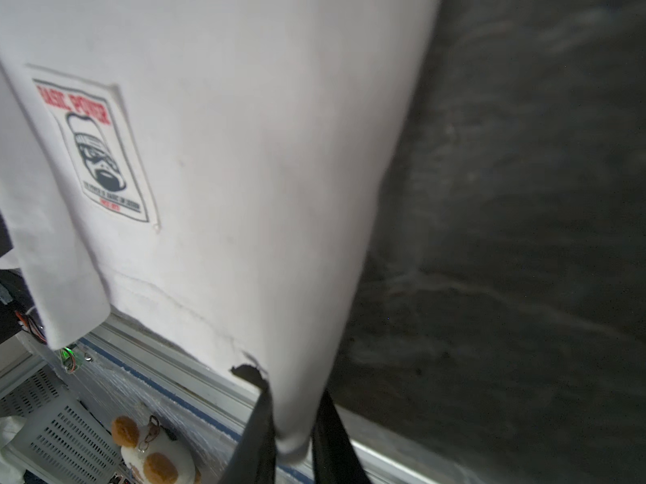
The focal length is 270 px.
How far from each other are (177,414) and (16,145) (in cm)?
20.0

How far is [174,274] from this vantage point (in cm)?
8.7

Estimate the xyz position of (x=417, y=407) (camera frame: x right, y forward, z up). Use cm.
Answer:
(2.7, 8.1, -4.5)

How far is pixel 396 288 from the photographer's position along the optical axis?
63 mm

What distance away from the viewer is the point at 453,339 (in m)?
0.063

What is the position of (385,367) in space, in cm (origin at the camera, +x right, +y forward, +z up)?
(1.7, 7.8, -3.3)

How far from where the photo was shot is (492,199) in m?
0.046

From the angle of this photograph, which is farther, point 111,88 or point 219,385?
point 219,385

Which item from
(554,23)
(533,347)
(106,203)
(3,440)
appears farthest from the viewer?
(3,440)

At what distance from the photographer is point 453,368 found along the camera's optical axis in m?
0.068

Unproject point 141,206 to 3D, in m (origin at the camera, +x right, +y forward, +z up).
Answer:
(-0.054, 0.075, 0.010)

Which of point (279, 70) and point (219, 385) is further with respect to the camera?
point (219, 385)

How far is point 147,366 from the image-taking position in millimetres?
178

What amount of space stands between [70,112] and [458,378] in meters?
0.118

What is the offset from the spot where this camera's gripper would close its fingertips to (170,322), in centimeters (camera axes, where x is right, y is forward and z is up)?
(-5.2, 1.1, 1.9)

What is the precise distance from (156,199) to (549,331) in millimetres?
93

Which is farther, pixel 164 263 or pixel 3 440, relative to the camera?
pixel 3 440

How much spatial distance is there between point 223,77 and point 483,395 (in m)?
0.085

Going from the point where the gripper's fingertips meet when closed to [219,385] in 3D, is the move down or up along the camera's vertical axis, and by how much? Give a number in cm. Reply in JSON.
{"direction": "down", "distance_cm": 2.0}

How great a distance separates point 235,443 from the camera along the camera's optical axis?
17.0cm

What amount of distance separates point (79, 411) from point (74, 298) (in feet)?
2.252

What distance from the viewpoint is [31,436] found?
46.0 centimetres

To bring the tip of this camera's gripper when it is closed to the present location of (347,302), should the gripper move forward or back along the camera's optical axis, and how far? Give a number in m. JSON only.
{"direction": "back", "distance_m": 0.025}

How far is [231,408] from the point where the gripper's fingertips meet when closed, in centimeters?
7.5

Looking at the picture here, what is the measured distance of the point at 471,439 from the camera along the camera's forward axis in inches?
3.06

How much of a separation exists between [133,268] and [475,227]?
10.9 centimetres

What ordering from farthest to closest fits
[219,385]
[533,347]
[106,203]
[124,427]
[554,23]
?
[124,427] > [219,385] > [106,203] > [533,347] > [554,23]
